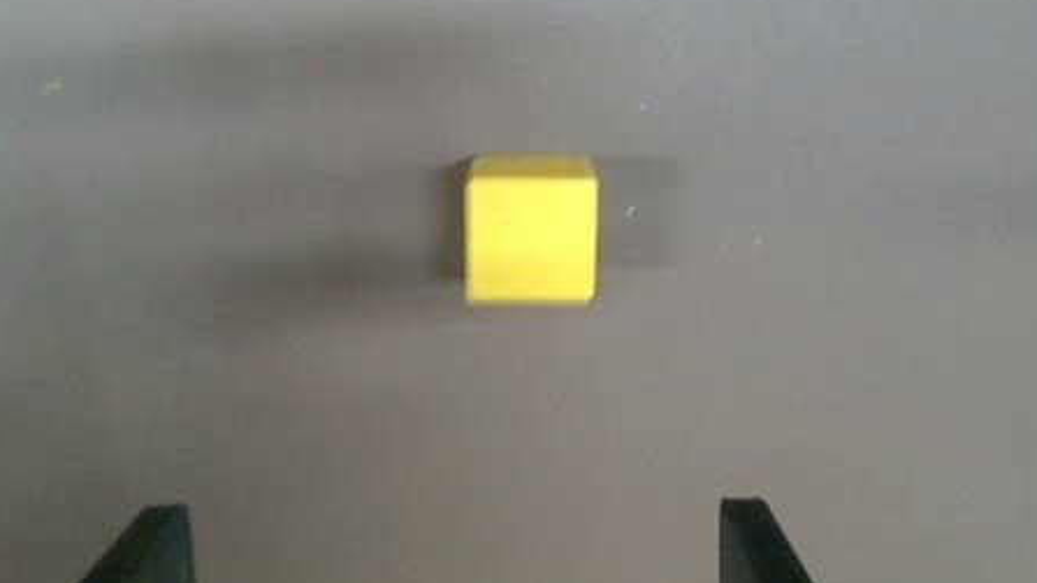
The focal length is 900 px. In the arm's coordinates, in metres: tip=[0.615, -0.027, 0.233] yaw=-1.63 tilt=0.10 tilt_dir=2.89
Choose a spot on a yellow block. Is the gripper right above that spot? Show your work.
Yellow block: at (527, 200)
Going straight down, the gripper lands at: (492, 243)
Error right in the image ≈ 0.014 m
Error up in the image ≈ 0.017 m
Image right, in the arm's axes = (cos(yaw), sin(yaw)) = (cos(-1.63), sin(-1.63)) = (-0.059, -0.998)
Image up, in the arm's axes = (-sin(yaw), cos(yaw)) = (0.998, -0.059)
Move = error right * image right + error up * image up = 0.014 * (-0.059, -0.998) + 0.017 * (0.998, -0.059) = (0.016, -0.015) m
New position = tip + move = (0.615, -0.027) + (0.016, -0.015) = (0.631, -0.042) m
Length of the move = sqrt(0.016^2 + (-0.015)^2) = 0.022 m
Lined up (within 0.02 m)? 0.022 >= 0.02, so no
